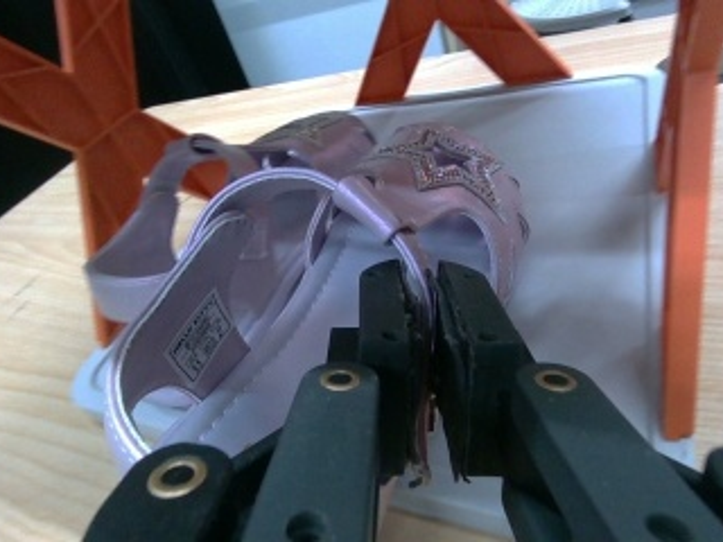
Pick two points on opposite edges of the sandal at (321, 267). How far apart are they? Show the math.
True span ≈ 12.8 cm
Edges: (106, 392), (499, 165)
Span in the image = √((499 - 106)² + (392 - 165)²) = 454 px
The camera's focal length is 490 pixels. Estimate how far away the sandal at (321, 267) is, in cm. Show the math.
Distance = focal length × true span / span in the image = 490 × 12.8 / 454 = 13.8 cm
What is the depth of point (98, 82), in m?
0.223
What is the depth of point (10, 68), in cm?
19.2
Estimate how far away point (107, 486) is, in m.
0.187
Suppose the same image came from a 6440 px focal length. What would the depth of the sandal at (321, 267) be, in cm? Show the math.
Distance = focal length × true span / span in the image = 6440 × 12.8 / 454 = 181.6 cm
